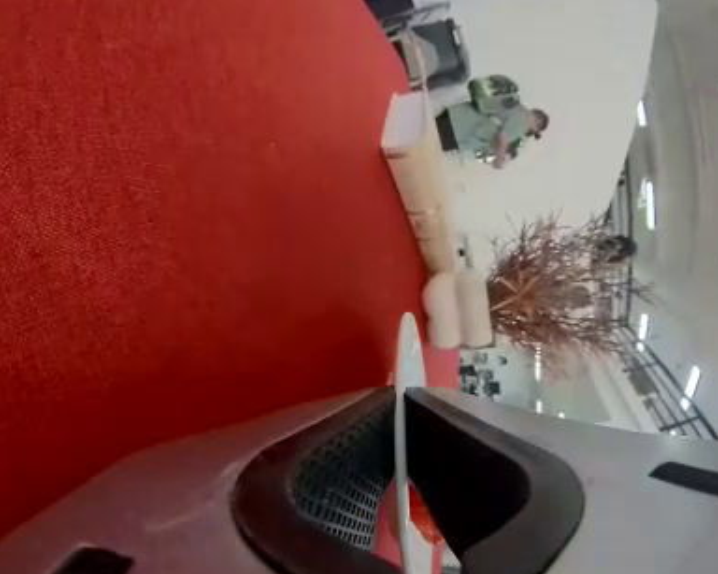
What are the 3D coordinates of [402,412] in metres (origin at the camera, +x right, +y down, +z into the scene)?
(0.016, 0.050, 0.107)

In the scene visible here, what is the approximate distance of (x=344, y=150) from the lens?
0.569ft

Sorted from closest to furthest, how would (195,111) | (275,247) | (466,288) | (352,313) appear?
(195,111) < (275,247) < (352,313) < (466,288)

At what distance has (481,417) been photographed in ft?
0.267

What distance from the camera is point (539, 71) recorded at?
2.005 m

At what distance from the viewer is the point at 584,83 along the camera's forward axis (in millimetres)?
1919

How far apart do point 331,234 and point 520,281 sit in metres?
0.233

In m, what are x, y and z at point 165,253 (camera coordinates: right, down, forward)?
(-0.050, -0.008, 0.066)

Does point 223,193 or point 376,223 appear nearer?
point 223,193

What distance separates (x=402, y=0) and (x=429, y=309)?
1.167 meters

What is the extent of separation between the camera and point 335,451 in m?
0.078

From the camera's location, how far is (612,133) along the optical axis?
2083 millimetres

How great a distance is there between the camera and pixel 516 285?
285 mm

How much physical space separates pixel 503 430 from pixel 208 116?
0.431 feet

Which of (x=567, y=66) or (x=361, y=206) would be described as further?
(x=567, y=66)

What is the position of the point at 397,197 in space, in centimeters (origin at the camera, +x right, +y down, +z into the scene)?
(3.9, -9.3, 28.1)

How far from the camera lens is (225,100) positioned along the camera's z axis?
8.3 centimetres

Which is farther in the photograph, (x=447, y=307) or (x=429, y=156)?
(x=447, y=307)

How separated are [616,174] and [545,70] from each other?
4.787 ft

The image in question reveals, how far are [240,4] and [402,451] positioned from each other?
0.195 m

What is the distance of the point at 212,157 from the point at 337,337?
0.329 feet

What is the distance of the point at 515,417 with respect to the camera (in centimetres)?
7.7

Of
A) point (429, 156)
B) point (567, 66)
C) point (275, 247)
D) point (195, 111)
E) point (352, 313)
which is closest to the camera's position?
point (195, 111)
